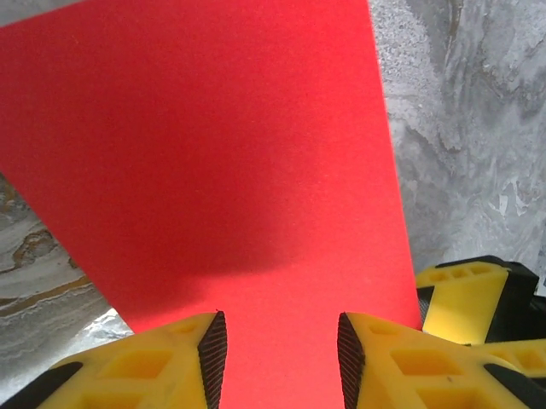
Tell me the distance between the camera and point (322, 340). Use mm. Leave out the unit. 139
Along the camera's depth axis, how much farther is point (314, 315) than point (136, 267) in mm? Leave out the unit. 37
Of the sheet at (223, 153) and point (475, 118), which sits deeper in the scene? point (475, 118)
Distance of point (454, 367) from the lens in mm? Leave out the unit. 63
